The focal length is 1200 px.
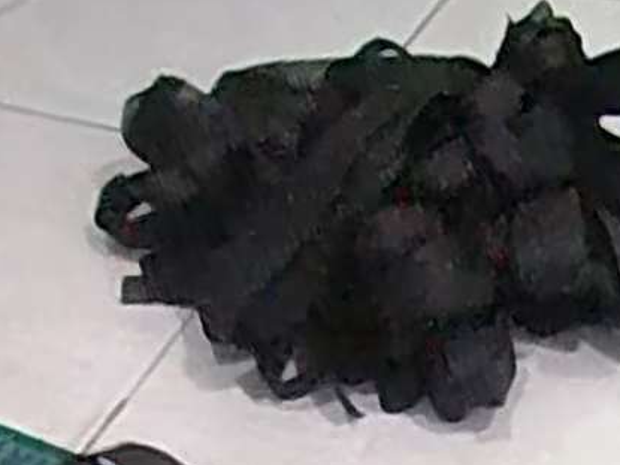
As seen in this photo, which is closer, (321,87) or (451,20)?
(321,87)

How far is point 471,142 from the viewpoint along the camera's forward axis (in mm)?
795

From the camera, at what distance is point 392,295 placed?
2.506 feet

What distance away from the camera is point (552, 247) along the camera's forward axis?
77.5 centimetres

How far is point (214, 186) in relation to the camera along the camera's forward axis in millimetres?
833

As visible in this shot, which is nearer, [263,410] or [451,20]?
[263,410]

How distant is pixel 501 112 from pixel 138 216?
10.42 inches

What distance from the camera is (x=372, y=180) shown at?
775mm

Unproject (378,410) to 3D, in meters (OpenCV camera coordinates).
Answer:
(0.043, 0.110, 0.740)

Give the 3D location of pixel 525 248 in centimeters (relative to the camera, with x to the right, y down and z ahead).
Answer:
(14.1, 1.1, 77.5)

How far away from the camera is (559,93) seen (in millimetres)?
822

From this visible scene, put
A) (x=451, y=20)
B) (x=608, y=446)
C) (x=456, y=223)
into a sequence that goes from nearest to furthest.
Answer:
(x=608, y=446), (x=456, y=223), (x=451, y=20)

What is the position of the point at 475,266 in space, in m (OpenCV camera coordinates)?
(0.107, 0.022, 0.768)

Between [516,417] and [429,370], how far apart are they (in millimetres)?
61

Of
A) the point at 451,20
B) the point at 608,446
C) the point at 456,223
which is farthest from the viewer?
the point at 451,20

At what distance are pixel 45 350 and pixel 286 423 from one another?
0.19 metres

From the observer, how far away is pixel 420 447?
716 mm

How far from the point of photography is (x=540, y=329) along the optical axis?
766 mm

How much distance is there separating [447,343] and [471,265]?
5.5 cm

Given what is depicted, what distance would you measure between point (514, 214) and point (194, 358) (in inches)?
9.02

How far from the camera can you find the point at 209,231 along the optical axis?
0.82 meters

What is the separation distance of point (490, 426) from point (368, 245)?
0.458ft
